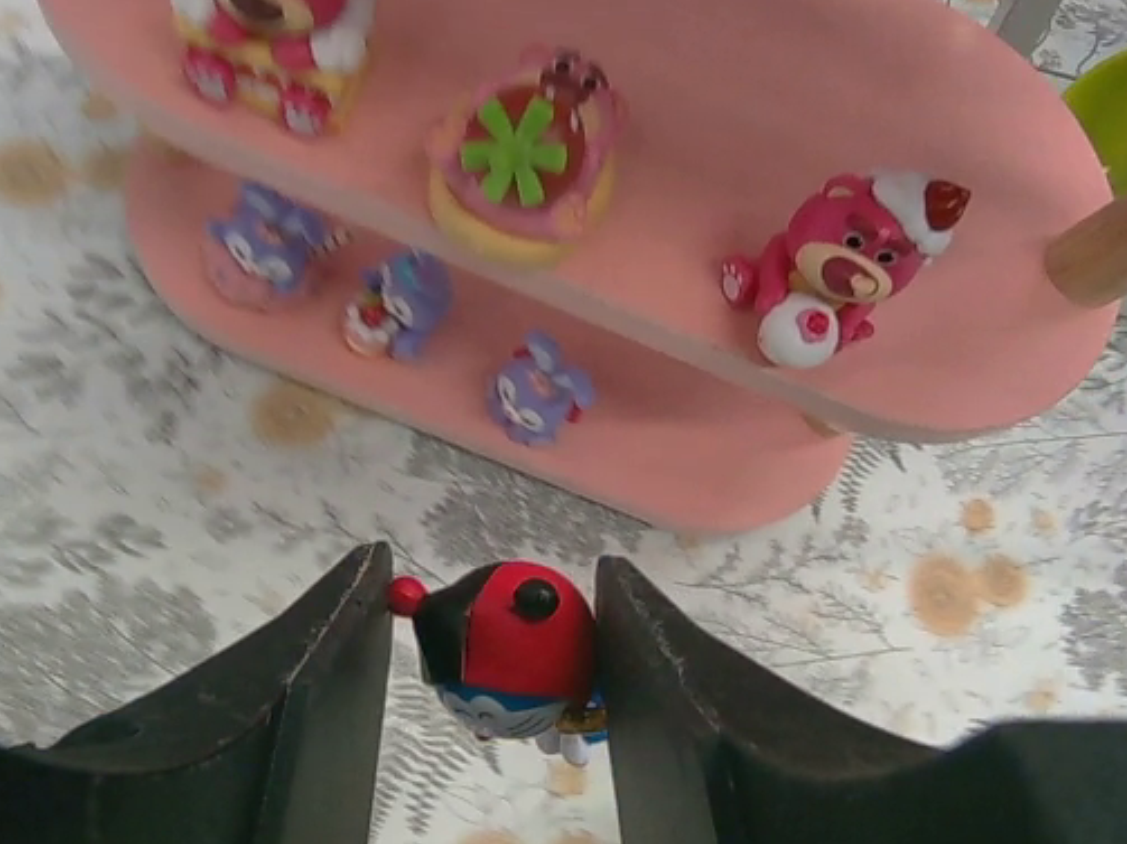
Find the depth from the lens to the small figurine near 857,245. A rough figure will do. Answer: The small figurine near 857,245 sits about 23 centimetres away.
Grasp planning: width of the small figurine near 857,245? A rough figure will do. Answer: roughly 3 centimetres
